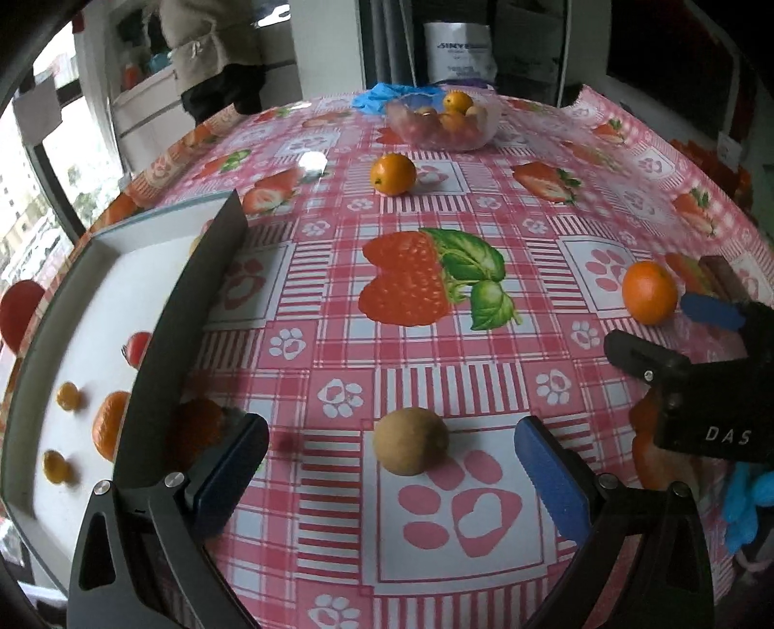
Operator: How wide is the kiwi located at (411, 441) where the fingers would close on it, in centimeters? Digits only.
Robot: 2.6
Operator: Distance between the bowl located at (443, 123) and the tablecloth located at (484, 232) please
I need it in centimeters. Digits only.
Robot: 13.3
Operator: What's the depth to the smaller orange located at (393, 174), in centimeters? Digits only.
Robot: 19.2
